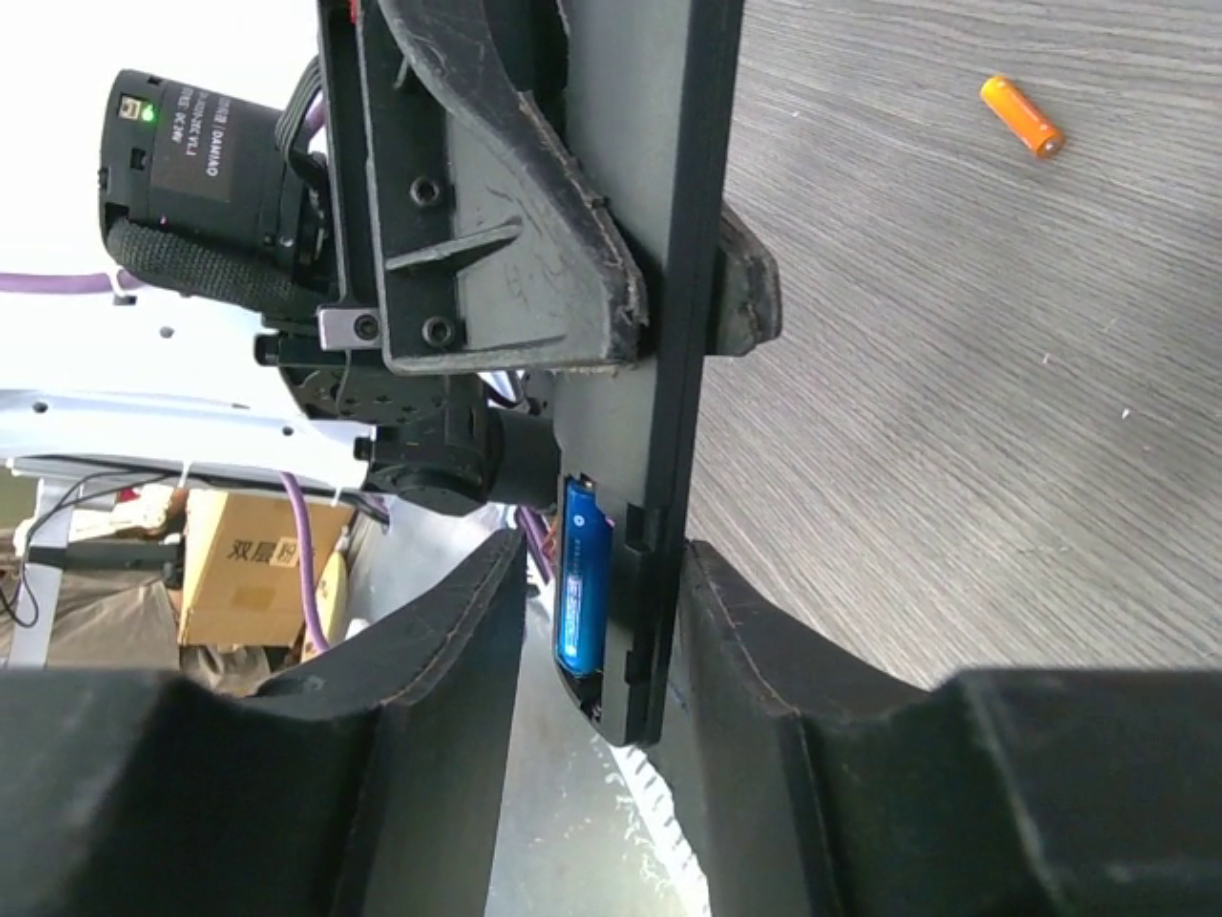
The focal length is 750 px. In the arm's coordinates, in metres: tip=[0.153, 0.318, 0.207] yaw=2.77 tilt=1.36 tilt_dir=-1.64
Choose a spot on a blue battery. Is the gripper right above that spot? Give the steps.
Blue battery: pixel (583, 587)
Spot straight below the gripper: (599, 548)
Gap right in the image ≈ -0.002 m
Gap up in the image ≈ -0.008 m
Image right, in the arm's axes = (cos(yaw), sin(yaw)) = (cos(2.77), sin(2.77)) = (-0.932, 0.363)
Image up, in the arm's axes = (-sin(yaw), cos(yaw)) = (-0.363, -0.932)
Move = gap right × image right + gap up × image up = -0.002 × (-0.932, 0.363) + (-0.008) × (-0.363, -0.932) = (0.005, 0.007) m
New position = tip + move = (0.153, 0.318) + (0.005, 0.007) = (0.158, 0.325) m
Length of the move = √(0.005² + 0.007²) = 0.009 m
Lined up (within 0.02 m)? 0.009 < 0.02, so yes
